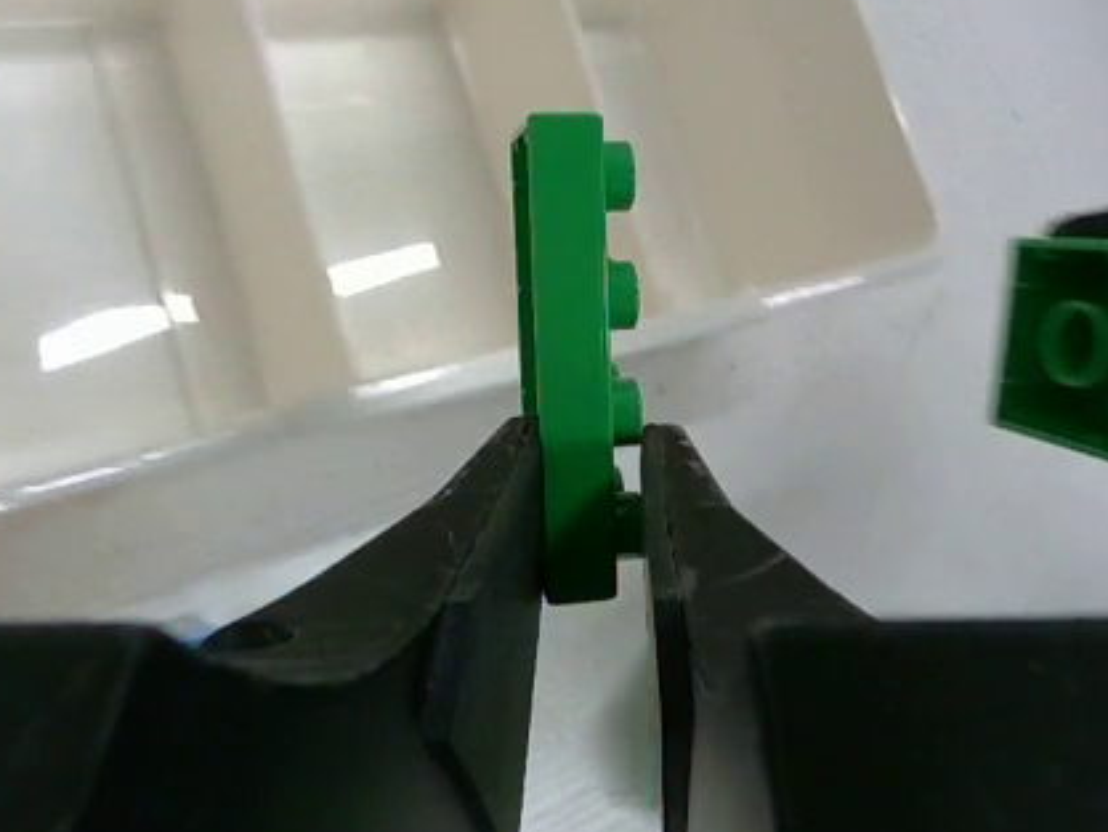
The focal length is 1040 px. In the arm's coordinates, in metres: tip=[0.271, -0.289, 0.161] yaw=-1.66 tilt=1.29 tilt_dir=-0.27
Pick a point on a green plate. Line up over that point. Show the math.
Green plate: pixel (572, 346)
Where the gripper would land: (322, 571)
Error right in the image: about -0.014 m (measured in the arm's xy plane; from this camera angle, the point appears right of the landing spot)
Error up in the image: about 0.009 m
Image right, in the arm's axes = (cos(yaw), sin(yaw)) = (cos(-1.66), sin(-1.66)) = (-0.089, -0.996)
Image up, in the arm's axes = (-sin(yaw), cos(yaw)) = (0.996, -0.089)
Move = error right * image right + error up * image up = -0.014 * (-0.089, -0.996) + 0.009 * (0.996, -0.089) = (0.010, 0.013) m
Goal = tip + move = (0.271, -0.289) + (0.010, 0.013) = (0.281, -0.276) m
Length of the move = sqrt(0.010^2 + 0.013^2) = 0.016 m
Already lined up (within 0.02 m)? 0.016 < 0.02, so yes
